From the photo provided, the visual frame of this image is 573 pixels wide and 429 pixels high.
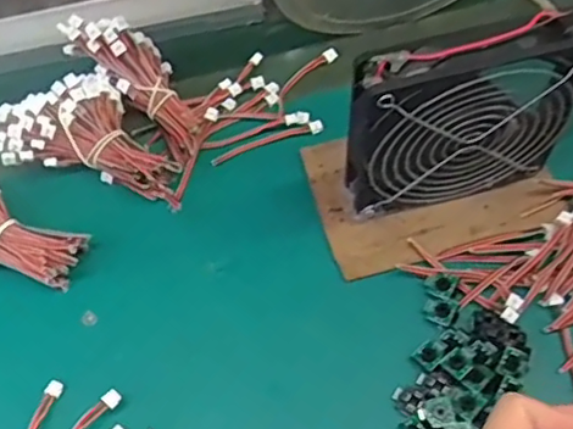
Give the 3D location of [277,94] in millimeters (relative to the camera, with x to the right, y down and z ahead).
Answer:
(-6, -81, 486)

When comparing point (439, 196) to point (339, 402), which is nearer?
point (339, 402)

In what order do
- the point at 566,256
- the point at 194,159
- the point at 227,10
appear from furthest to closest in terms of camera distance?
1. the point at 227,10
2. the point at 194,159
3. the point at 566,256

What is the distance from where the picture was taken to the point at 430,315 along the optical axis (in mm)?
405

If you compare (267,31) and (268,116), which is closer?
(268,116)

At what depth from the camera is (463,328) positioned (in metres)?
0.40

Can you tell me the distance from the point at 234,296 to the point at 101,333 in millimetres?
79

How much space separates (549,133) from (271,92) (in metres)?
0.18

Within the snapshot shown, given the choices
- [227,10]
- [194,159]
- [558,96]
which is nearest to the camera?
[558,96]

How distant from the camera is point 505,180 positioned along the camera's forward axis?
439 mm

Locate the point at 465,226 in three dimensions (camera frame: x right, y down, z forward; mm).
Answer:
(107, 7, 432)

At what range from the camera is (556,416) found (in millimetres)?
288

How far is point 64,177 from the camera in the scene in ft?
1.48

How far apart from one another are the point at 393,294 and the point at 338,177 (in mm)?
85

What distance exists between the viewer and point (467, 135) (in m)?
0.38

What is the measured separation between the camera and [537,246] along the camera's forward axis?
1.386 feet

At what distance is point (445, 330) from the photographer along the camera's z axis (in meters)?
0.40

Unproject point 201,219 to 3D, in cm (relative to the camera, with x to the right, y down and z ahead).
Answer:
(-5.3, 0.3, 44.4)

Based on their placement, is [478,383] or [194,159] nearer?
[478,383]

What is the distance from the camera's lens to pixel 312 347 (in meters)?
0.41

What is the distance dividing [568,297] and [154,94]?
280 millimetres

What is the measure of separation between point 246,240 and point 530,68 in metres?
0.19

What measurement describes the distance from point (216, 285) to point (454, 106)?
0.17 metres
